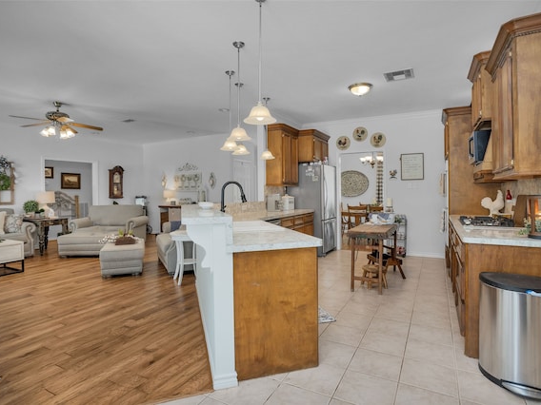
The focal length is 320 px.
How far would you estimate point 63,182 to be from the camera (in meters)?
8.91

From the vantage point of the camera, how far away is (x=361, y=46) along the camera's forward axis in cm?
306

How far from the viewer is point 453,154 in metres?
4.21

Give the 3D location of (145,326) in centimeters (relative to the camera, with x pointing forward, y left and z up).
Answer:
(288, 113, -112)

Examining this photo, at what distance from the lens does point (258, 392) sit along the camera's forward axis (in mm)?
1879

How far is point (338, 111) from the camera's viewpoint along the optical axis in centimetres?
550

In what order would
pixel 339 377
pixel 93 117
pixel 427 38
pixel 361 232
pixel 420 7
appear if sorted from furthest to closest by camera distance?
1. pixel 93 117
2. pixel 361 232
3. pixel 427 38
4. pixel 420 7
5. pixel 339 377

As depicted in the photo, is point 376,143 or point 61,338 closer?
point 61,338

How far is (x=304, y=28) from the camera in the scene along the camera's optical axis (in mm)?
2710

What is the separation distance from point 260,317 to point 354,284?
7.49 feet

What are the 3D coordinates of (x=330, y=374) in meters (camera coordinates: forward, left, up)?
(2.05, -0.39, -1.12)

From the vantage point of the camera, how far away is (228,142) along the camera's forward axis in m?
3.78

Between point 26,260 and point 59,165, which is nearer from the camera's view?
point 26,260

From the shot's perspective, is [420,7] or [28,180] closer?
[420,7]

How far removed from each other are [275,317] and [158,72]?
124 inches

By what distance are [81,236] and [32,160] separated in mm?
2614

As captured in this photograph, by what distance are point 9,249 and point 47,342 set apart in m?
3.04

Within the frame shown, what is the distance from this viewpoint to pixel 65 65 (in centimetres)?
349

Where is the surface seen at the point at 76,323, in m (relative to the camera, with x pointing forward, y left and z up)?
(2.96, 1.79, -1.12)

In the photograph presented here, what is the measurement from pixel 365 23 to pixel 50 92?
423cm

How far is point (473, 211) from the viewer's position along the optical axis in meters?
4.21

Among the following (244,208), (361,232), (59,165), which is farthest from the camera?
(59,165)

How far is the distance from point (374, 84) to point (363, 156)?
17.3 feet
